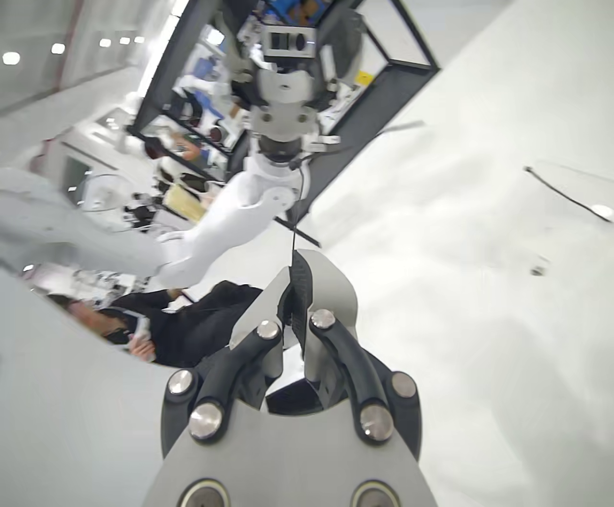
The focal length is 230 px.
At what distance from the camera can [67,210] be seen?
30.5 centimetres

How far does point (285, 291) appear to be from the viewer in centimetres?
10.2

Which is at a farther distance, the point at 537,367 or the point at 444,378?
the point at 444,378

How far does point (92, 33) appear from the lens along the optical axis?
110.41 inches

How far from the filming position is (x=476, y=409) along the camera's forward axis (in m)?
0.220

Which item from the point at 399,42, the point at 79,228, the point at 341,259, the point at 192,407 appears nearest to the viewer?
the point at 192,407

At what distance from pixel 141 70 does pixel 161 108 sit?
4.817 metres

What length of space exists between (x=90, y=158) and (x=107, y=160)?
0.198 m

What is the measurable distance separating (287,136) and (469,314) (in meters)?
0.297

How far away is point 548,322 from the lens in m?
0.205

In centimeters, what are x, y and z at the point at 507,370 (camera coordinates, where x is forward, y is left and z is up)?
(21.5, -20.1, -11.9)

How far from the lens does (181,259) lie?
0.434 meters

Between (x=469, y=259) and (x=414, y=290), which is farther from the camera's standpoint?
(x=414, y=290)

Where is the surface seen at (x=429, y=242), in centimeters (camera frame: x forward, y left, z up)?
(33.3, -18.5, 0.9)

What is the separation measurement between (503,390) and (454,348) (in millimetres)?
57

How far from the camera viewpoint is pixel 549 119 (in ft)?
0.872

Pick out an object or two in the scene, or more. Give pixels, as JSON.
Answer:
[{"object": "strap", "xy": [292, 240]}]

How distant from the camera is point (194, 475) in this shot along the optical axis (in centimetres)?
4.8
